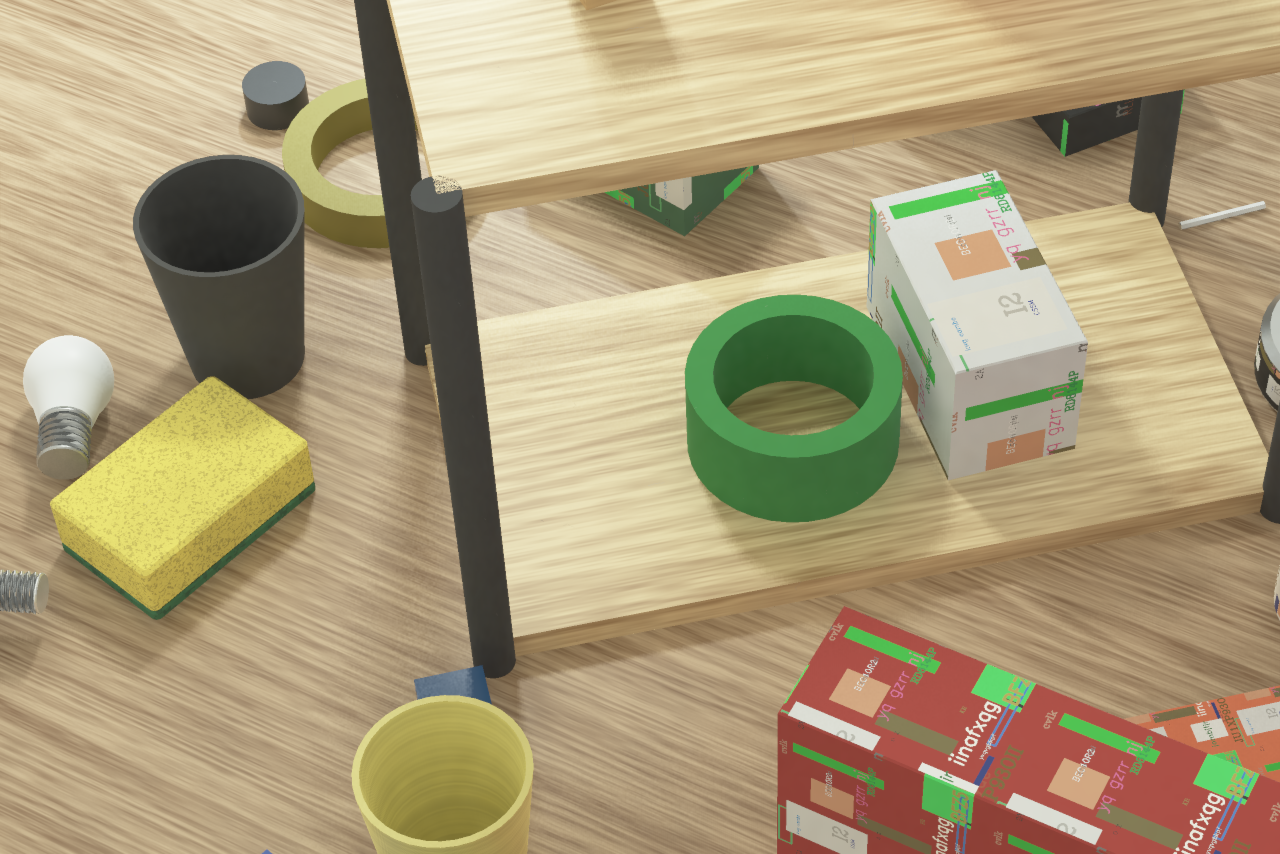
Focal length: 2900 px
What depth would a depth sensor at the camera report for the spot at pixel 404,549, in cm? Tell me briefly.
Around 139 cm.

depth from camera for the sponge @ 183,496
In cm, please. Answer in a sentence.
It's about 137 cm away.

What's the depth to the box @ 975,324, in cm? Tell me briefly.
135 cm.

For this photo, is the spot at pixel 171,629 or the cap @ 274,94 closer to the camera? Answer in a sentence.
That would be the spot at pixel 171,629.

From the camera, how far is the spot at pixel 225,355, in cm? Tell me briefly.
Maybe 142 cm.

